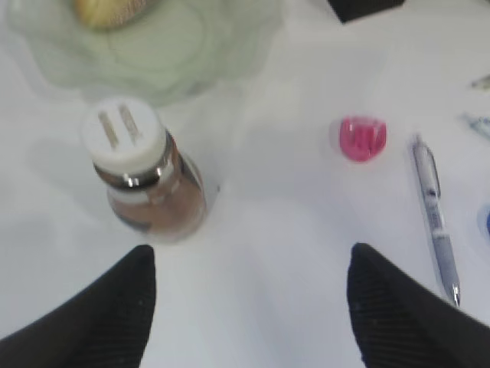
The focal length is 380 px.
In a 1x2 grid whose cells are indexed by decreasing x, which cell contains the bottle at (x=155, y=193), column 1 or column 0?
column 1
If you push the white cap at (x=123, y=130) toward the centre of the photo, on which side of it are you, right or left?
left
Rotate this image 180 degrees: would the white cap at (x=123, y=130) then appear higher than the bottle at (x=155, y=193)?
no
Would a rightward sideways sweep of the gripper, in the camera's view, be the direction that could clip the white cap at (x=123, y=130)?
no
